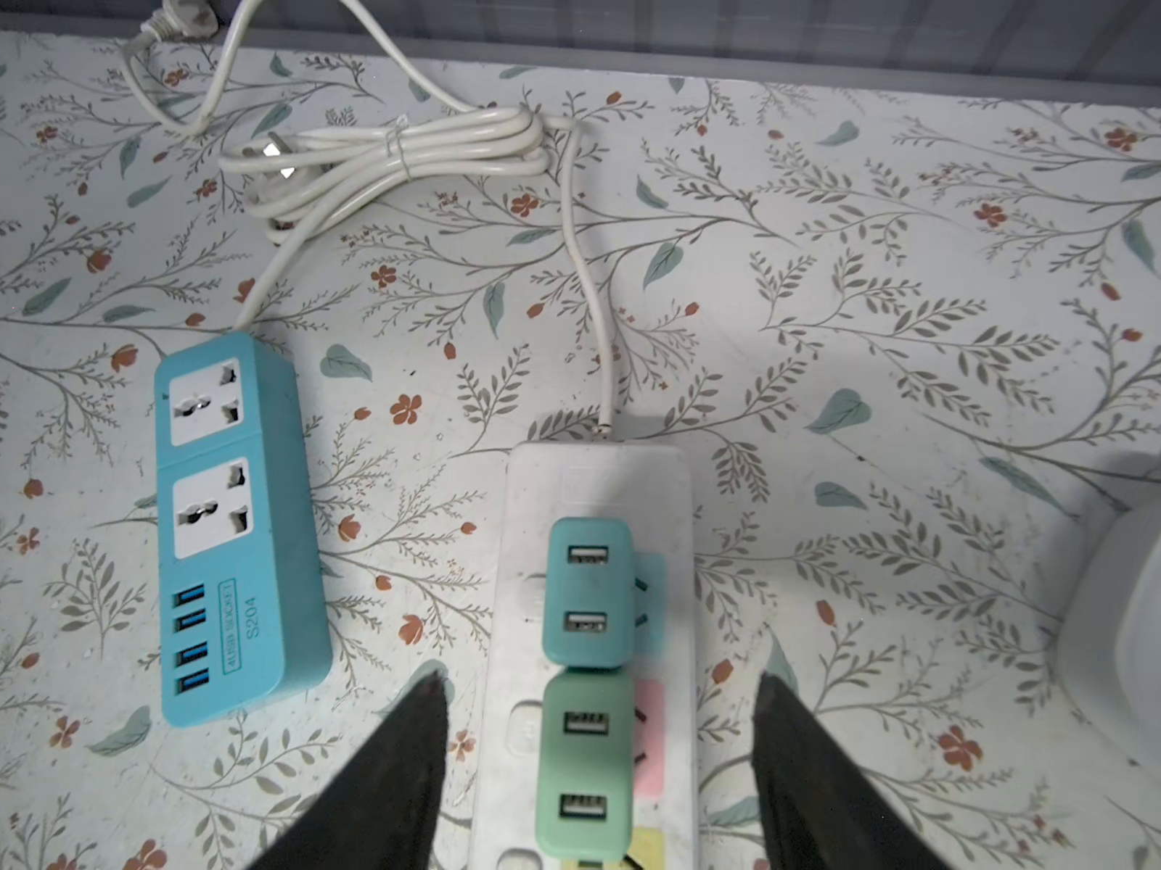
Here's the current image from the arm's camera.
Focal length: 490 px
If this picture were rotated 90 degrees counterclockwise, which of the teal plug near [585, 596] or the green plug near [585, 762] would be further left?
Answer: the teal plug
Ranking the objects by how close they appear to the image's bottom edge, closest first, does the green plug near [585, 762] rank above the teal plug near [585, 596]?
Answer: yes
